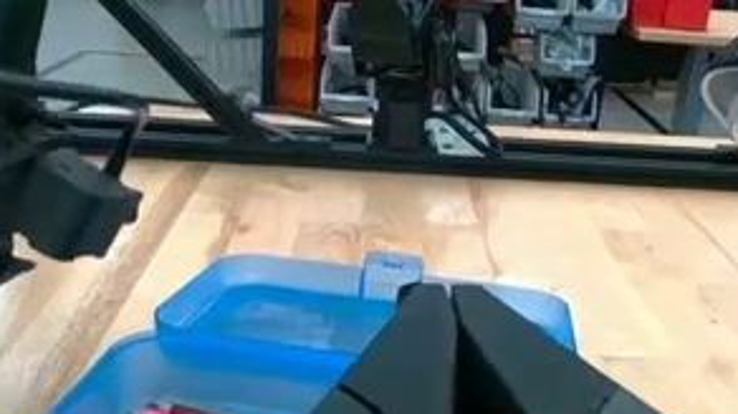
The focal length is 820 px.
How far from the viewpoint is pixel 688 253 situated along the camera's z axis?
63.1 centimetres

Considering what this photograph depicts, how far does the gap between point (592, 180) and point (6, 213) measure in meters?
0.558

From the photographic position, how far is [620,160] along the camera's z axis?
0.781 m

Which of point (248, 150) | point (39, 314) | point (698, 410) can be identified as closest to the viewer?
point (698, 410)

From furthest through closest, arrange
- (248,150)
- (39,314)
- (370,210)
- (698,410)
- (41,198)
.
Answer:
(248,150)
(370,210)
(39,314)
(698,410)
(41,198)

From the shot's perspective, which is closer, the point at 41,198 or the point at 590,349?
the point at 41,198

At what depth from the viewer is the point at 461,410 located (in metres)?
0.088

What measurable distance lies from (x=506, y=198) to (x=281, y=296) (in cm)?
28.2

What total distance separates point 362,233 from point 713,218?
0.307 m

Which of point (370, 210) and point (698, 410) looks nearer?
point (698, 410)

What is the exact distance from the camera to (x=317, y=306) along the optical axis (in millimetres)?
510

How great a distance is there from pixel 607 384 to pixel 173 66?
2.302 ft

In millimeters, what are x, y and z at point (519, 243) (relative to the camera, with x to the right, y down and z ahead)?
(114, 27, 629)

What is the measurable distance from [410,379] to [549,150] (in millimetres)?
743

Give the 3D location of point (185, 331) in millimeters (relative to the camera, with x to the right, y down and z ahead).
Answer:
(-93, 63, 419)

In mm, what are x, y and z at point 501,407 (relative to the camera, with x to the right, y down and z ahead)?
(12, 18, 76)

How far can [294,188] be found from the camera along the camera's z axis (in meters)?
0.715

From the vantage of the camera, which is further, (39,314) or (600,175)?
(600,175)

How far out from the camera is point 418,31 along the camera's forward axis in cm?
70.6

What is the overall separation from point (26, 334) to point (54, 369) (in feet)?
0.142

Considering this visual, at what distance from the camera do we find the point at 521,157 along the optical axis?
0.769 metres

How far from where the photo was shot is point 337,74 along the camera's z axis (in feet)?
7.937

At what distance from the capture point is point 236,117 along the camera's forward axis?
29.78 inches
